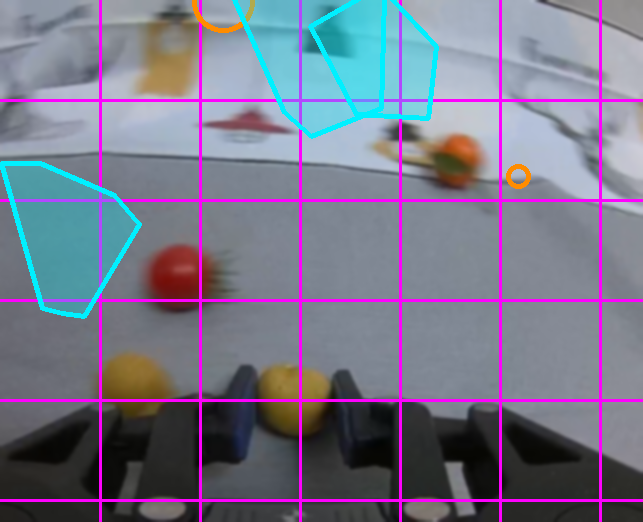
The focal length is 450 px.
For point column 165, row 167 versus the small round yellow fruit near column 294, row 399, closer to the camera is the small round yellow fruit near column 294, row 399.
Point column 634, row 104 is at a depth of 46.0 cm.
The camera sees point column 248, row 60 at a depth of 43.5 cm.
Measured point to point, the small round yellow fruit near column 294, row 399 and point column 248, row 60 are 40.4 cm apart.
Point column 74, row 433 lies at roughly 7.6 cm from the camera.
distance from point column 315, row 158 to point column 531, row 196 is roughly 16.8 cm
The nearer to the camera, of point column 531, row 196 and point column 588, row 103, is point column 531, row 196.
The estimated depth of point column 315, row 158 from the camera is 33.3 cm.
